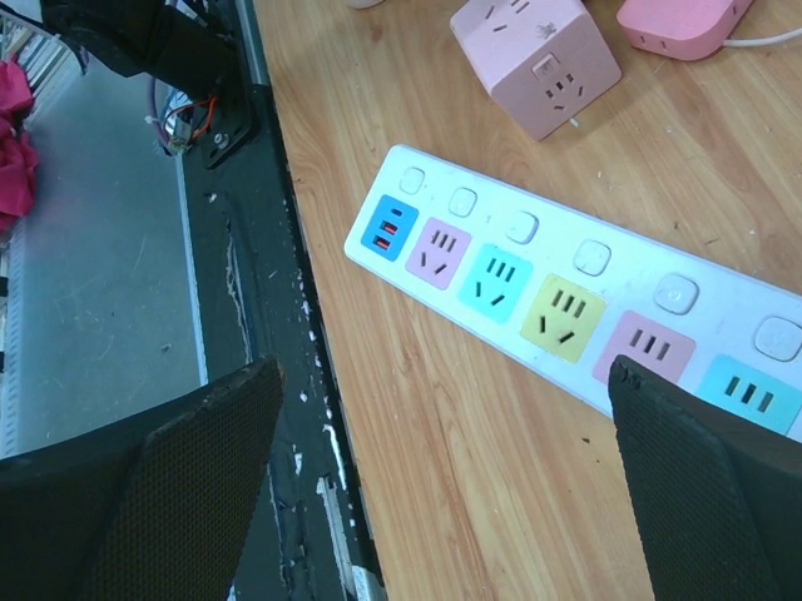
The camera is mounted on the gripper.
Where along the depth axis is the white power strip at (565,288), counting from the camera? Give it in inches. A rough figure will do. 10 inches.
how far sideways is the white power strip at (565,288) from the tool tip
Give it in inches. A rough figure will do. Right: 2 inches.
